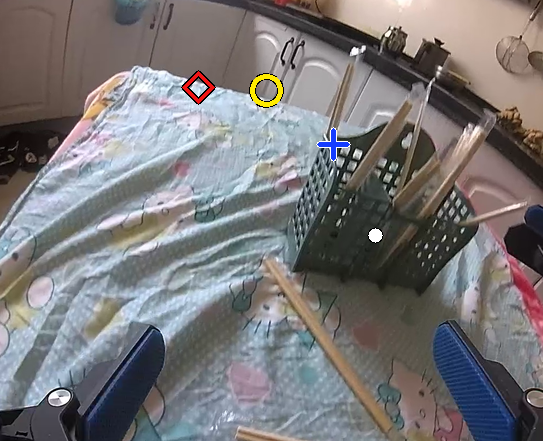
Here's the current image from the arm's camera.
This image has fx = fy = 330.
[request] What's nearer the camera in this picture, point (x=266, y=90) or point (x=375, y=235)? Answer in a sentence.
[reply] Point (x=375, y=235) sits closer.
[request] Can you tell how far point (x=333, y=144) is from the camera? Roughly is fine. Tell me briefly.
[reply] Roughly 0.32 metres from the viewpoint.
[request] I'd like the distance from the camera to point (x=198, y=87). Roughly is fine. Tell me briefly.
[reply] About 0.63 metres.
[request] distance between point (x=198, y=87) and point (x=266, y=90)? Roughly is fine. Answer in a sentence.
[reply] That's roughly 0.81 metres.
